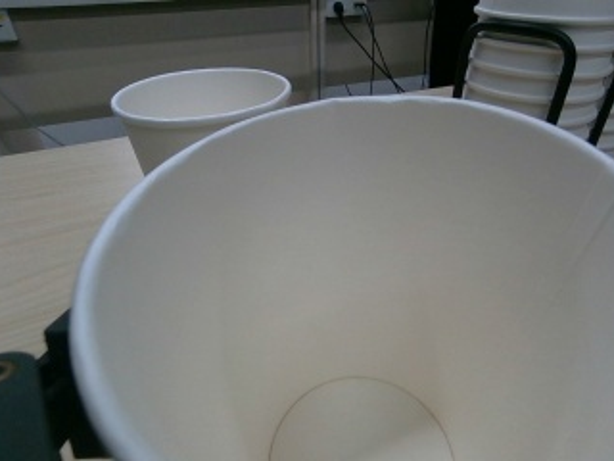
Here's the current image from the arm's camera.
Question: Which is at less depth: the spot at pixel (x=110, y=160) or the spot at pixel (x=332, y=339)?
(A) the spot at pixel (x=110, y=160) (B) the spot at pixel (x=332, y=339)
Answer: B

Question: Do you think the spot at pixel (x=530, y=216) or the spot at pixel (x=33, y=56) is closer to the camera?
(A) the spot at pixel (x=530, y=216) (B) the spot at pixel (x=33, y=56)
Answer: A

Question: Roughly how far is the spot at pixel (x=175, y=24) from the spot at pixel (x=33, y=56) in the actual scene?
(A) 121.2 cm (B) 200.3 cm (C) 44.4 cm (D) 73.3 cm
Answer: C

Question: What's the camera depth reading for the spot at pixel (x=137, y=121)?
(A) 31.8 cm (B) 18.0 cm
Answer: B

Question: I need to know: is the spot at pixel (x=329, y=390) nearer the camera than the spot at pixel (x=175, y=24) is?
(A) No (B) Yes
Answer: B

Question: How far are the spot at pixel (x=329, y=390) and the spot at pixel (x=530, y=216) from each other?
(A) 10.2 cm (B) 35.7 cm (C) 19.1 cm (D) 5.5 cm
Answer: A

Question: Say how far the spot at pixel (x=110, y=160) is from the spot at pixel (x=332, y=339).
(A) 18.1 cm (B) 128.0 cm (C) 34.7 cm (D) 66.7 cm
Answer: C

